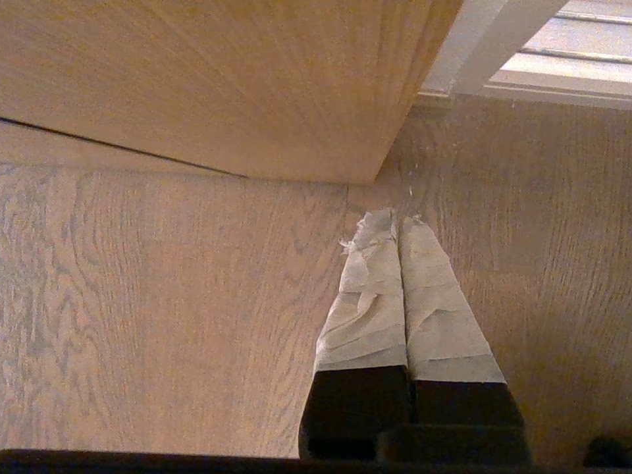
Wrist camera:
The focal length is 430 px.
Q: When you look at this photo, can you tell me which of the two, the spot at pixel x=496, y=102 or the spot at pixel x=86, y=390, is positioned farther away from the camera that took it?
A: spot at pixel x=86, y=390
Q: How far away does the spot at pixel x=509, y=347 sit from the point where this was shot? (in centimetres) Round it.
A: 53
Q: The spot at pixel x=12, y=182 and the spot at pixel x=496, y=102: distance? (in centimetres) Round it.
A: 63
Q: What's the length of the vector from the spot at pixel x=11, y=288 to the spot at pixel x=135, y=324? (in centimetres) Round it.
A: 17
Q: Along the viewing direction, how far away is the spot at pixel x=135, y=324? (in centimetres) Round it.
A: 58
